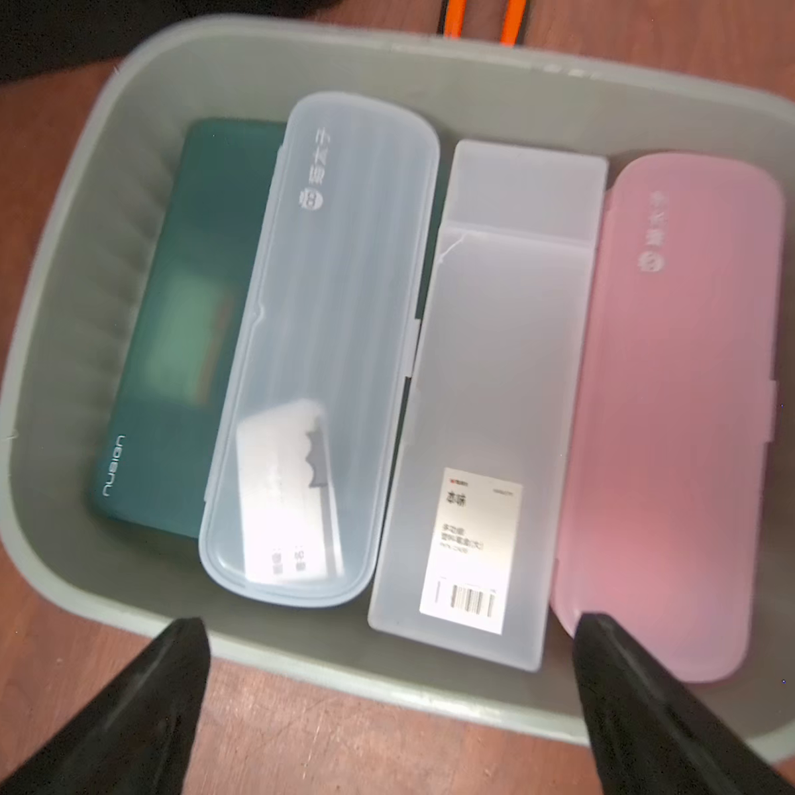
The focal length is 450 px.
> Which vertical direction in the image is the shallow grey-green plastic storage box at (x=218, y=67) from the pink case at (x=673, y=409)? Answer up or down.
Up
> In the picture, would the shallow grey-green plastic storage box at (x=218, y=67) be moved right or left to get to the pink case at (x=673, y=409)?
Right
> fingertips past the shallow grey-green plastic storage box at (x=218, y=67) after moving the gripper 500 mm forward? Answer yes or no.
Yes
